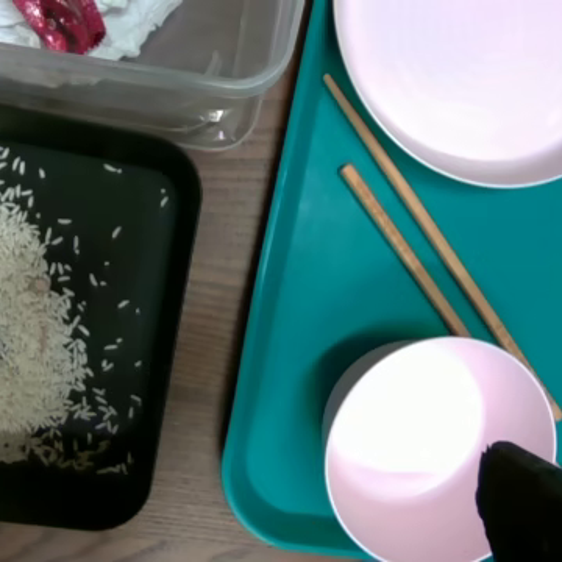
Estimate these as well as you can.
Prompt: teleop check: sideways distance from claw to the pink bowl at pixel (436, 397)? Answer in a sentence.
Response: Compared with the fingertips, the pink bowl at pixel (436, 397) sits off to the side by 11.3 cm right.

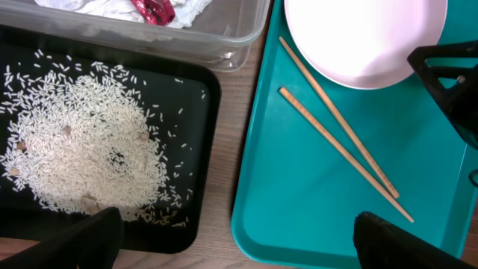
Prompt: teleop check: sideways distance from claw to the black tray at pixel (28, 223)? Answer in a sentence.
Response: Compared with the fingertips, the black tray at pixel (28, 223) sits off to the side by 21.8 cm left.

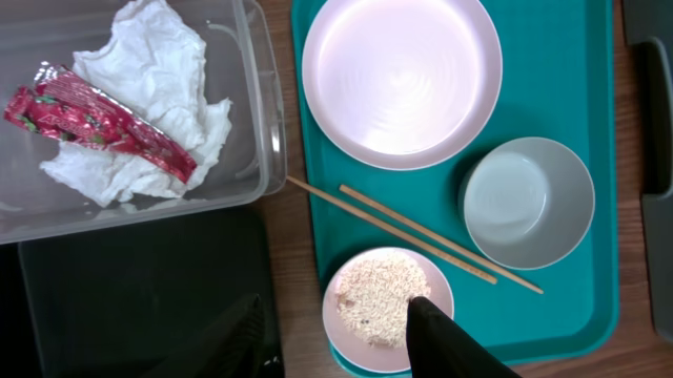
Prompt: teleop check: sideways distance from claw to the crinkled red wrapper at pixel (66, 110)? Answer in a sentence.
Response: Compared with the fingertips, the crinkled red wrapper at pixel (66, 110) sits off to the side by 21.7 cm left.

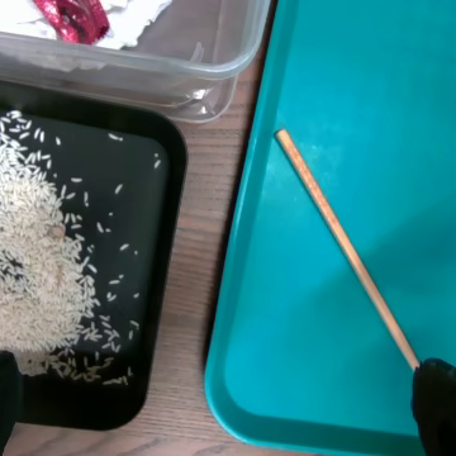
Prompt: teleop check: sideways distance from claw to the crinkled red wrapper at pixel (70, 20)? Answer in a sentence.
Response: Compared with the fingertips, the crinkled red wrapper at pixel (70, 20) sits off to the side by 8.1 cm left.

